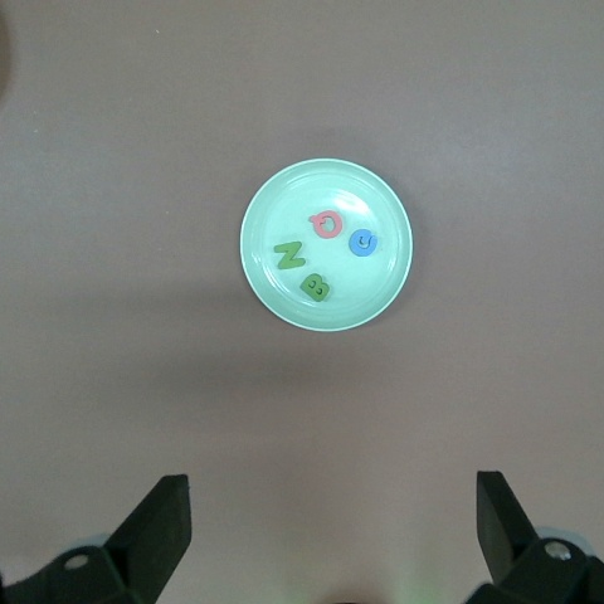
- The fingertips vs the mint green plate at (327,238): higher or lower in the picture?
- The fingertips are lower in the picture.
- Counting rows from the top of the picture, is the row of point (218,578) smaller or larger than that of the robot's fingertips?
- The row number is larger for point (218,578).
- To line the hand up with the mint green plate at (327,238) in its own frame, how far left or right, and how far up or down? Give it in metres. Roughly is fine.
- Shift 0.03 m to the left and 0.09 m up.
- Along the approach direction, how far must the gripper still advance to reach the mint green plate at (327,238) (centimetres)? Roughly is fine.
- Approximately 43 cm.
